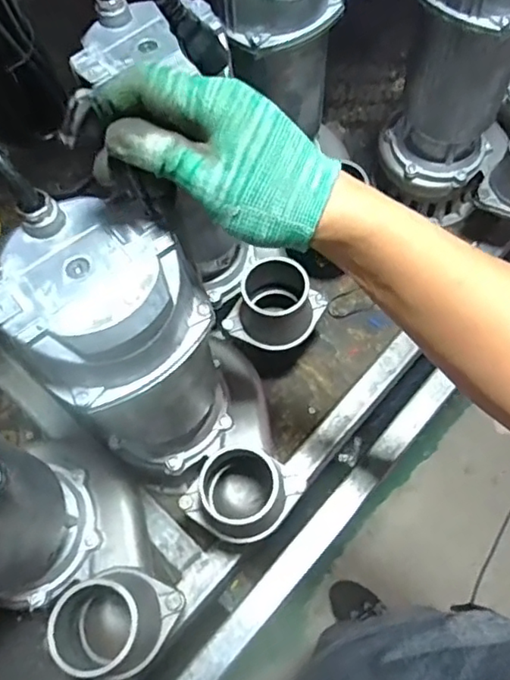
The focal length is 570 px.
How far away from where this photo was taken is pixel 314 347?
75.9cm

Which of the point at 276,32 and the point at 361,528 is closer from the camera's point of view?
the point at 276,32

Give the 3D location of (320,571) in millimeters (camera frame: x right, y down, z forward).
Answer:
(165, 571, 1417)

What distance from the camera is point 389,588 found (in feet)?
4.553

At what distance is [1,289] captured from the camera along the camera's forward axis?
36.1cm

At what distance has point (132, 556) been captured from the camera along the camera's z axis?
58.1cm

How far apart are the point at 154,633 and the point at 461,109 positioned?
648 millimetres

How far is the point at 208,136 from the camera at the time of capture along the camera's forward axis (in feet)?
1.005

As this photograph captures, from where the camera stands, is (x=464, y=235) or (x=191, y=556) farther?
(x=464, y=235)

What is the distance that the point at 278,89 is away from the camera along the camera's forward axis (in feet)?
1.984

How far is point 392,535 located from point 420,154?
99.4cm

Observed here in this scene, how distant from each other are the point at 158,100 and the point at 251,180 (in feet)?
0.201

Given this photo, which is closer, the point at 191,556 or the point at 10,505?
the point at 10,505

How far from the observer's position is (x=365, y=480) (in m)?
0.686

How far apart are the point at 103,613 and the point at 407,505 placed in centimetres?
101.2

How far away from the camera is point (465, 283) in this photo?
1.065ft

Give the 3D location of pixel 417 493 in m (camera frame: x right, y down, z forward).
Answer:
(0.413, 0.386, 1.423)

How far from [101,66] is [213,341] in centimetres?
31.9

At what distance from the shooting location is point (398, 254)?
32.5 cm

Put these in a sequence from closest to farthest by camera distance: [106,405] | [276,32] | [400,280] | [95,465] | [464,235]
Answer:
[400,280]
[106,405]
[276,32]
[95,465]
[464,235]

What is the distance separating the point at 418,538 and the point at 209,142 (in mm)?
1334

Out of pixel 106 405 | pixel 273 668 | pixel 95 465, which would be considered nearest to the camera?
pixel 106 405

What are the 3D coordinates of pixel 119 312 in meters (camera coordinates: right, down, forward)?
(-0.081, -0.017, 0.352)
